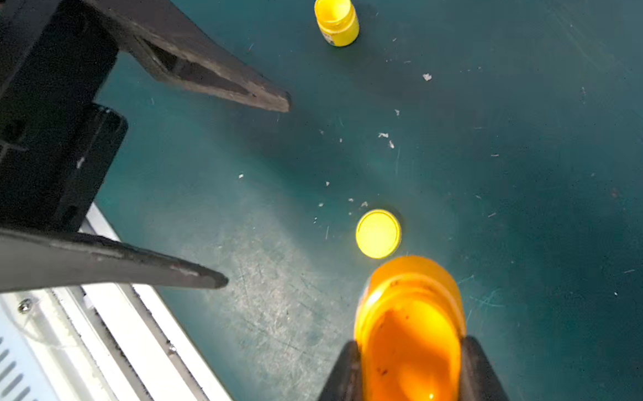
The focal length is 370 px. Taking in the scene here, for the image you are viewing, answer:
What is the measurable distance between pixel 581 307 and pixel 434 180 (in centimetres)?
13.6

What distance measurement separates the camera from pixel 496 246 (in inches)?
10.33

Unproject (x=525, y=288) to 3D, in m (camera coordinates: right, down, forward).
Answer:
(0.148, 0.060, 0.253)

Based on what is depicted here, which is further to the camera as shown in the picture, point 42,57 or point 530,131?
point 530,131

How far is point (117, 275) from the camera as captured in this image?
0.150 m

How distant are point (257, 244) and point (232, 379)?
8.9 cm

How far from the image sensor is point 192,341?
31.6cm

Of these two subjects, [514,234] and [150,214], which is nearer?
[514,234]

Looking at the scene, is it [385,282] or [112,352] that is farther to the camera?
[112,352]

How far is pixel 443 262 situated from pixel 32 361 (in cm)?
31.4

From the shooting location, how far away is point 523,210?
0.854 ft

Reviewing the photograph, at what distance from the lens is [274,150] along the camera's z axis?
32.4cm

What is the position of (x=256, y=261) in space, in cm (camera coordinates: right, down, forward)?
(-4.6, 4.2, 31.2)

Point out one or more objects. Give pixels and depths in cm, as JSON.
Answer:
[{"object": "orange jar", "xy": [408, 360], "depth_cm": 9.1}]

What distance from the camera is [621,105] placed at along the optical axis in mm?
250

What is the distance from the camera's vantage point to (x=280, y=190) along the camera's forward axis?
31.7cm

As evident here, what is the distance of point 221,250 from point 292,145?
95 mm

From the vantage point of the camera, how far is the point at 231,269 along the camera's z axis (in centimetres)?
31.6
